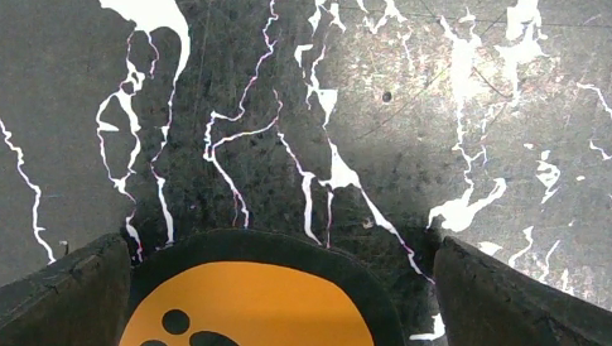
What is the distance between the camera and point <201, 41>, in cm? Depth: 14.0 centimetres.
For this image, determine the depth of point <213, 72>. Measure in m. It's roughly 0.142 metres from the lens.
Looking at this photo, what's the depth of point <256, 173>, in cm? It's about 14.7 centimetres away.
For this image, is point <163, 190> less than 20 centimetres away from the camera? Yes.
